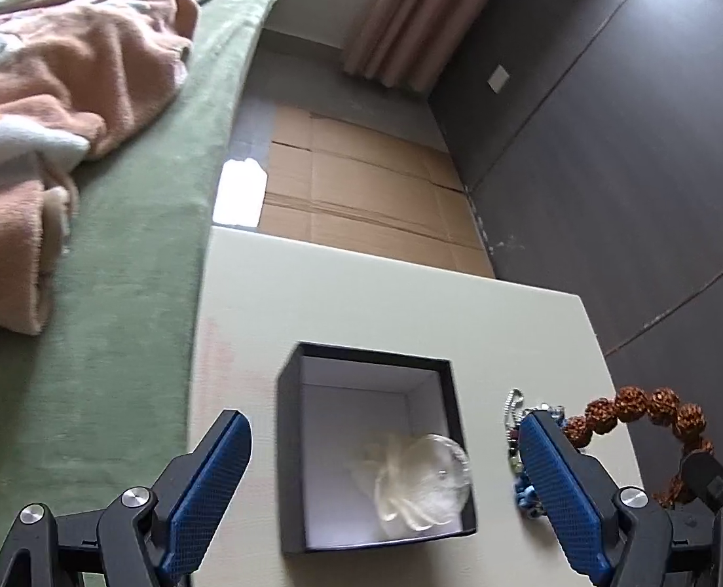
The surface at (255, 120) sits 115.6 cm from the camera.
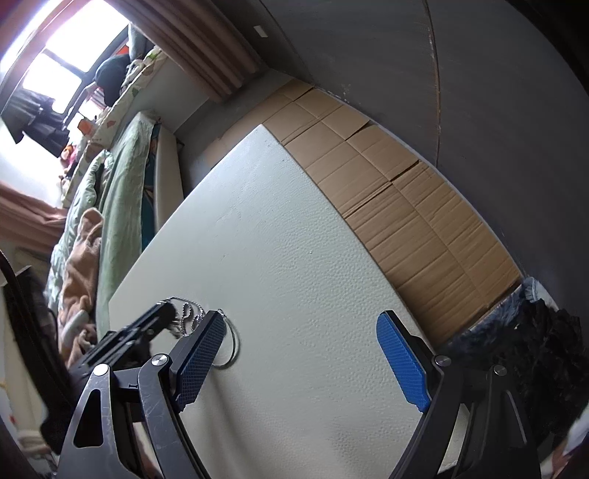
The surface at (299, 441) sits 12.2 cm from the camera.
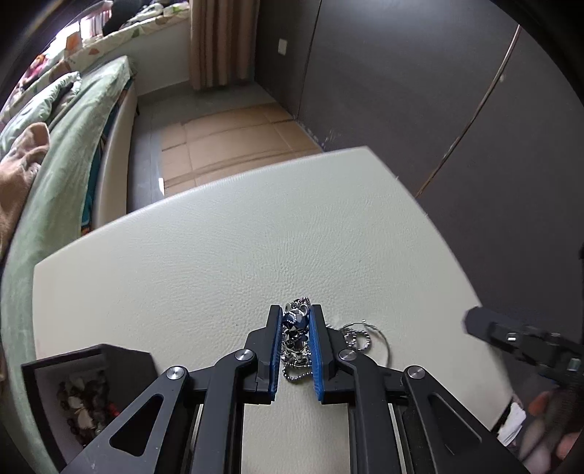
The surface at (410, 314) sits 16.2 cm from the camera.
